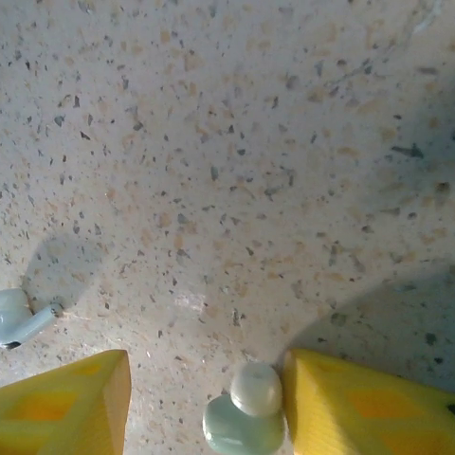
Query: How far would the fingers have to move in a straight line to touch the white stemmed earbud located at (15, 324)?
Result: 0.081m.
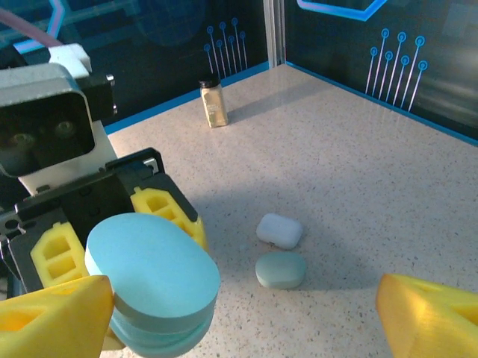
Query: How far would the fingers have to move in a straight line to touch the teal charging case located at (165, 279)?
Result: 0.031m.
